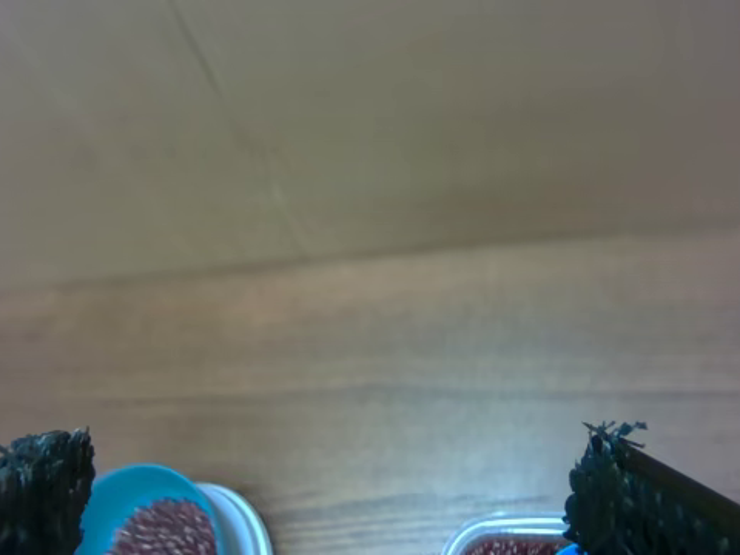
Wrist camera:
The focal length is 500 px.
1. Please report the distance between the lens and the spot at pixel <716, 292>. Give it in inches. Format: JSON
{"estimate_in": 18.4}
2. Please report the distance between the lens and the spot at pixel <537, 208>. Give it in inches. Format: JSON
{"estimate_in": 19.7}
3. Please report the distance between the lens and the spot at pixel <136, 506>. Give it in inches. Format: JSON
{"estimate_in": 16.6}
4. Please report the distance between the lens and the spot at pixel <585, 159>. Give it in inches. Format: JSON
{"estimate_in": 17.5}
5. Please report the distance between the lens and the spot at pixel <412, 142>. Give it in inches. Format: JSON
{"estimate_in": 17.1}
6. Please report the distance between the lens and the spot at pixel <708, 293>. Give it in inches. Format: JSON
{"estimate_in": 18.4}
